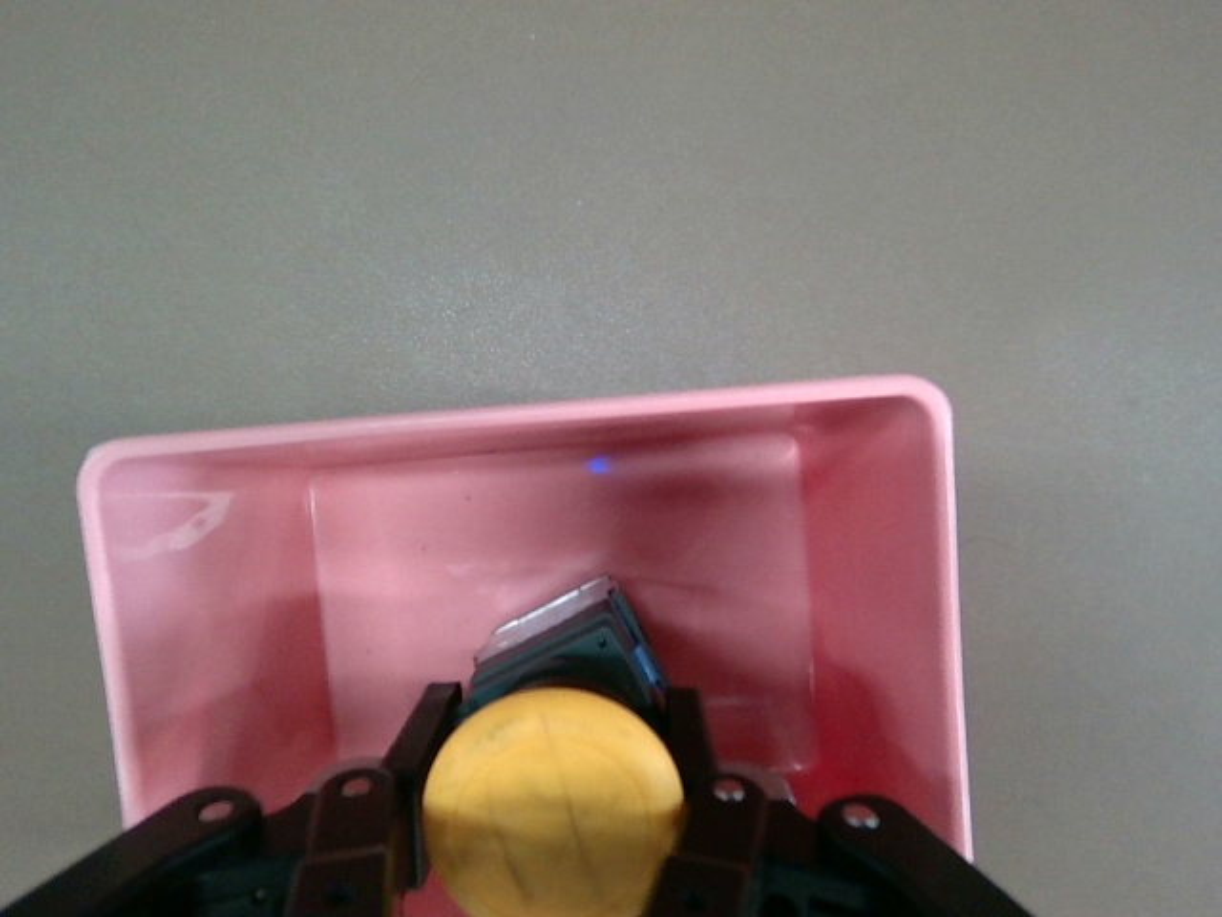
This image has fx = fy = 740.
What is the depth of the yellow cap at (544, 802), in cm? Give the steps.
Real span ≈ 3.8 cm
Edge pixels: (424, 802), (682, 802)
Apparent span = 682 - 424 = 258 px
Depth = focal length * real span / apparent span = 740 * 3.8 / 258 = 10.9 cm
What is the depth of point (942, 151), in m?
0.19
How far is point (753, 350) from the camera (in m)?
0.19
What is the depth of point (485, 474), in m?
0.19
